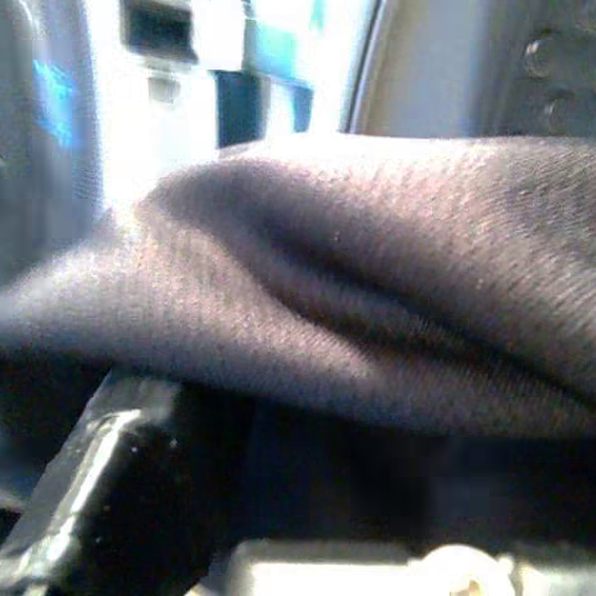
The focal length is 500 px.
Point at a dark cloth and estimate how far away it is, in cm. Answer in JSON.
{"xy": [497, 286], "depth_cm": 5.0}
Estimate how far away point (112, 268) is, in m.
0.06
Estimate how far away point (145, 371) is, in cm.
5.6
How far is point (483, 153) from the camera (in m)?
0.06
